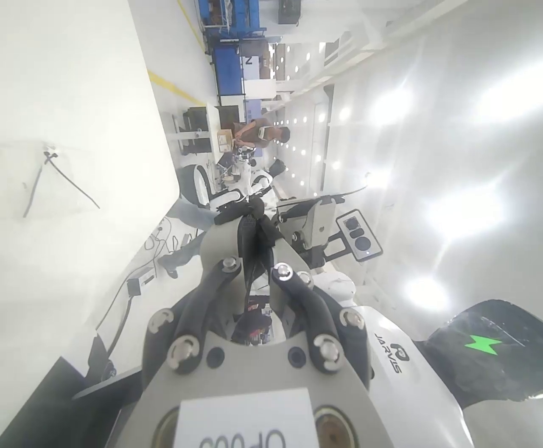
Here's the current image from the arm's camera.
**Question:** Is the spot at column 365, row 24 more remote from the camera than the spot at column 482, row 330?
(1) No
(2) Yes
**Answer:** 2

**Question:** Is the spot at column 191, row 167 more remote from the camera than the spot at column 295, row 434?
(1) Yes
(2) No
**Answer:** 1

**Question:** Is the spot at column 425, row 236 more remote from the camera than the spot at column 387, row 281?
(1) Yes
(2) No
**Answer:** 2

